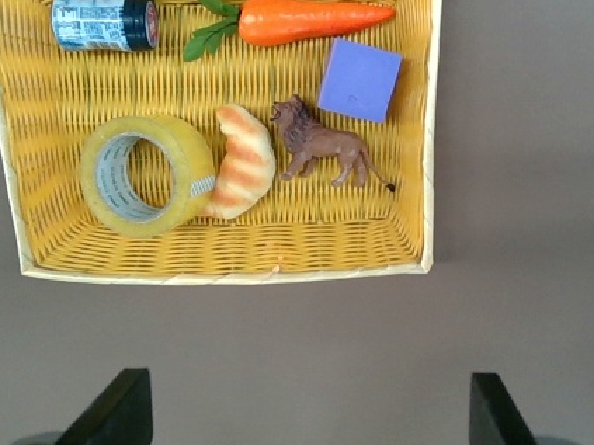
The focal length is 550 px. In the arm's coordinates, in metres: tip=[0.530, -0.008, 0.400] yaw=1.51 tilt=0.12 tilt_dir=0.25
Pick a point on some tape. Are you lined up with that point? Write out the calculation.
Tape: pixel (115, 202)
Spot straight below the gripper: (322, 159)
Gap right in the picture: about -0.192 m
Gap up in the picture: about -0.030 m
Picture right, in the arm's axes = (cos(yaw), sin(yaw)) = (cos(1.51), sin(1.51)) = (0.061, 0.998)
Picture up, in the arm's axes = (-sin(yaw), cos(yaw)) = (-0.998, 0.061)
Move = gap right * picture right + gap up * picture up = -0.192 * (0.061, 0.998) + (-0.030) * (-0.998, 0.061) = (0.018, -0.193) m
New position = tip + move = (0.530, -0.008) + (0.018, -0.193) = (0.548, -0.201) m
Distance to move = sqrt(0.018^2 + (-0.193)^2) = 0.194 m
Lined up (within 0.02 m)? 0.194 >= 0.02, so no
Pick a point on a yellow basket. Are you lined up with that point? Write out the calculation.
Yellow basket: pixel (312, 230)
Spot straight below the gripper: (322, 159)
Gap right in the picture: about -0.012 m
Gap up in the picture: about -0.072 m
Picture right, in the arm's axes = (cos(yaw), sin(yaw)) = (cos(1.51), sin(1.51)) = (0.061, 0.998)
Picture up, in the arm's axes = (-sin(yaw), cos(yaw)) = (-0.998, 0.061)
Move = gap right * picture right + gap up * picture up = -0.012 * (0.061, 0.998) + (-0.072) * (-0.998, 0.061) = (0.071, -0.016) m
New position = tip + move = (0.530, -0.008) + (0.071, -0.016) = (0.601, -0.024) m
Distance to move = sqrt(0.071^2 + (-0.016)^2) = 0.073 m
Lined up (within 0.02 m)? 0.073 >= 0.02, so no
